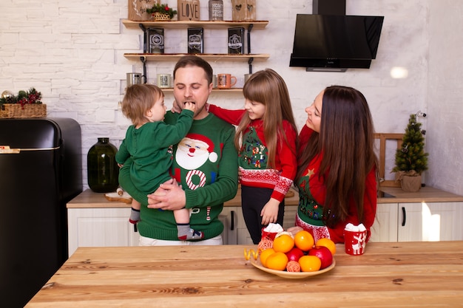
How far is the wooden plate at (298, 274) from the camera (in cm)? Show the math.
Opposite edges: (250, 263), (335, 264)
True size: about 25.3 cm
Apparent size = sqrt((335 - 250)^2 + (264 - 263)^2) = 85 px
Focal length: about 450 px
Distance = focal length * true size / apparent size = 450 * 25.3 / 85 = 133.9 cm
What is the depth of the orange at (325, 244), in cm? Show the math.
Opposite edges: (316, 241), (336, 251)
True size: about 7.3 cm
Apparent size = sqrt((336 - 316)^2 + (251 - 241)^2) = 22 px
Distance = focal length * true size / apparent size = 450 * 7.3 / 22 = 149.3 cm
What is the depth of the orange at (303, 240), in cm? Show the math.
Opposite edges: (304, 230), (304, 251)
True size: about 6.7 cm
Apparent size = 251 - 230 = 21 px
Distance = focal length * true size / apparent size = 450 * 6.7 / 21 = 143.6 cm
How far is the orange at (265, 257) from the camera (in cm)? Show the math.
Opposite edges: (272, 248), (261, 264)
True size: about 6.0 cm
Apparent size = sqrt((272 - 261)^2 + (264 - 248)^2) = 19 px
Distance = focal length * true size / apparent size = 450 * 6.0 / 19 = 142.1 cm
